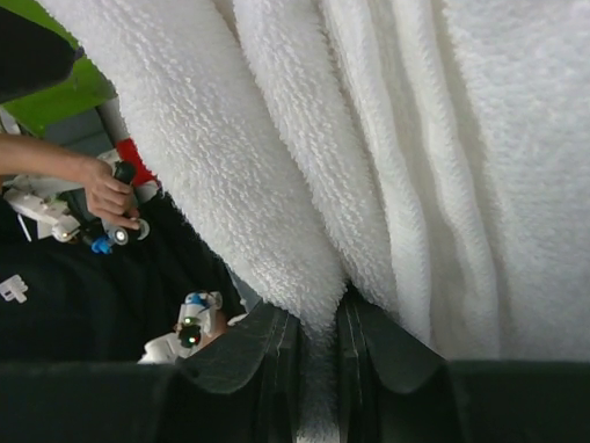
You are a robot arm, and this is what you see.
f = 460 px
Query: I need to know if the spot at (225,270) is closer than 2000 millimeters to the camera. Answer yes or no.
Result: Yes.
Query: how far away is the spot at (508,149) from the camera in this shot
A rough figure will do. Tell me briefly.
Result: 81 millimeters or so.
Query: What's the camera's distance to the spot at (195,195)? A rough figure will do. Tell me briefly.
Result: 105 millimeters, roughly.
Query: nearer the camera? the spot at (351,414) or the spot at (164,232)
Tell me briefly.
Result: Should be the spot at (351,414).
Query: Estimate depth: the spot at (495,182). A rough figure will do. Answer in a sentence.
Result: I'd estimate 88 millimeters.
